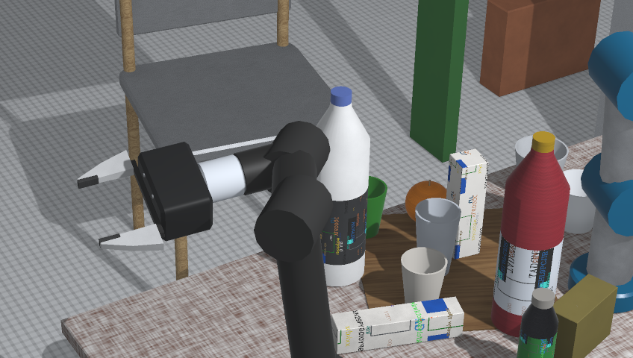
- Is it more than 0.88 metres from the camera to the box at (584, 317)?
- Yes.
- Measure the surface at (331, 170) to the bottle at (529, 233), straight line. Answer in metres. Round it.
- 0.3 metres.
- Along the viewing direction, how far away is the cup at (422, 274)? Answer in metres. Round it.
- 2.0 metres.
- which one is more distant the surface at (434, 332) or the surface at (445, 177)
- The surface at (445, 177).
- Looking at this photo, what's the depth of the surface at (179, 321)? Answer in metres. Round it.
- 2.0 metres.
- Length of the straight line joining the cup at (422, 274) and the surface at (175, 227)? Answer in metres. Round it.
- 0.5 metres.
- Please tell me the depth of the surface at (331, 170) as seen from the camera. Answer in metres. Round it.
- 2.0 metres.
